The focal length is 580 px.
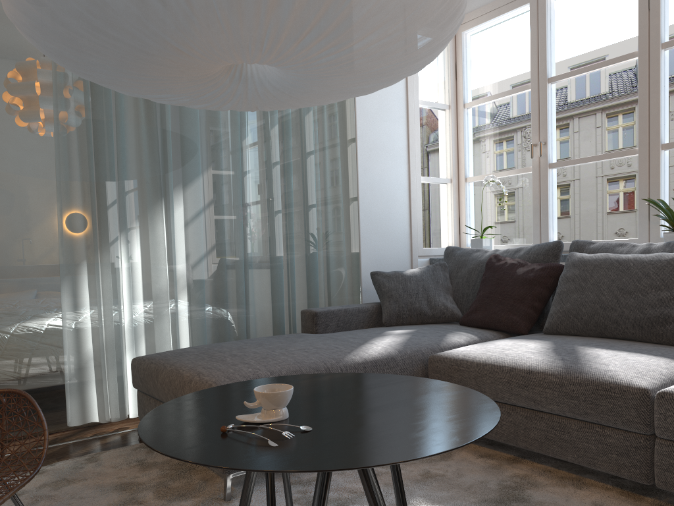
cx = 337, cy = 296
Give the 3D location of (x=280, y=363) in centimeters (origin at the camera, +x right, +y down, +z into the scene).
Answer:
(-22, 26, 227)

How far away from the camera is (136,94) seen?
7.21ft

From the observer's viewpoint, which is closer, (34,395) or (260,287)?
(34,395)

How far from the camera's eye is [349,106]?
12.1 feet

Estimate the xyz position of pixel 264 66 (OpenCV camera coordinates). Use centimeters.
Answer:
(-26, -81, 205)

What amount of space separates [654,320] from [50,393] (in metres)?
2.68

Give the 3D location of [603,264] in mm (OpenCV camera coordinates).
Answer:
(1216, -147, 2651)

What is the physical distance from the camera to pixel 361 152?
377 centimetres

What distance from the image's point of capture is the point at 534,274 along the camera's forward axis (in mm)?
2941

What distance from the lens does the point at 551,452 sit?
2.06 metres

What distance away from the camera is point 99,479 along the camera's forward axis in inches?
88.9

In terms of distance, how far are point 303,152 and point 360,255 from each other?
76 cm

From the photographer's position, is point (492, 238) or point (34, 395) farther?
point (492, 238)

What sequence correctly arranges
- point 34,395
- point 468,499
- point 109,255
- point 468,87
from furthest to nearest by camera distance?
point 468,87
point 109,255
point 34,395
point 468,499

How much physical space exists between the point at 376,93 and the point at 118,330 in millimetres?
2218

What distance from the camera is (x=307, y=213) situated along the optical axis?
11.6ft

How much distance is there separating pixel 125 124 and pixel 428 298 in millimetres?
1846

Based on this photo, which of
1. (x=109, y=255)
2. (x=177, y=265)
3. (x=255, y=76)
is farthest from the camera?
(x=177, y=265)

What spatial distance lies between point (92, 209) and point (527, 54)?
29899 millimetres

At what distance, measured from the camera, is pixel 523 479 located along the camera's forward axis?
211cm

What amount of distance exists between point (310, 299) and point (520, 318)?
1.28 metres

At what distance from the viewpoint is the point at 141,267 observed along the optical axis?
2957 mm

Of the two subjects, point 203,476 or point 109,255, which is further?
point 109,255
